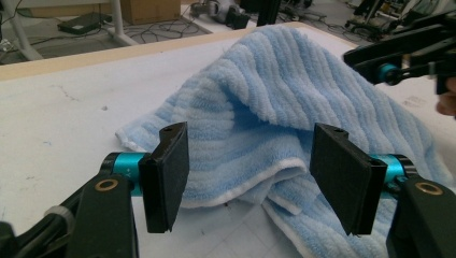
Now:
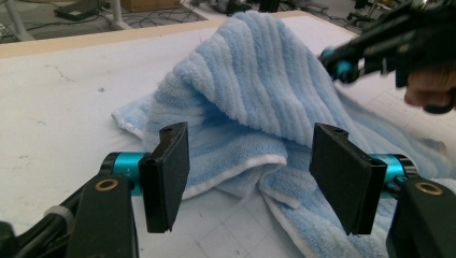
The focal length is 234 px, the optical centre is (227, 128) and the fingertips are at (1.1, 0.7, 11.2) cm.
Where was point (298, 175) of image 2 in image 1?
[298, 182]
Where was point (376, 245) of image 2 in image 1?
[379, 253]
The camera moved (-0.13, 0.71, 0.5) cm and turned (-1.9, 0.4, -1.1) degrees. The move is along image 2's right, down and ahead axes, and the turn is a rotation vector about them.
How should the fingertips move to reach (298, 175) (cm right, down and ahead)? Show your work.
Match in image 1: (298, 182)
Lens distortion: small
With the camera's turn undone = (298, 182) rotated by (1.9, -0.4, 1.1) degrees = (295, 175)
Parallax in x = 295 − 298 = -3 px, too small to triangulate
Depth by eye ≈ 16.4 cm
Right of the camera = (x − centre x) × depth ÷ focal length = (298 − 227) × 16.4 ÷ 234 = 5.0 cm
Down from the camera = (y − centre y) × depth ÷ focal length = (175 − 128) × 16.4 ÷ 234 = 3.3 cm
Offset = (right, down, depth) − fingertips = (5.0, 3.3, 16.4) − (1.1, 0.7, 11.2) = (3.9, 2.6, 5.2) cm
Between the fingers? no
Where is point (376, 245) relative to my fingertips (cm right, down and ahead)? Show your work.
Match in image 1: (379, 253)
Lens distortion: small
With the camera's turn undone = (379, 253) rotated by (1.9, -0.4, 1.1) degrees = (372, 245)
Parallax in x = 372 − 376 = -4 px, too small to triangulate
Depth by eye ≈ 14.1 cm
Right of the camera ≈ 9.2 cm
Down from the camera ≈ 7.2 cm
Offset = (right, down, depth) − fingertips = (9.2, 7.2, 14.1) − (1.1, 0.7, 11.2) = (8.1, 6.5, 2.9) cm
Between the fingers? no
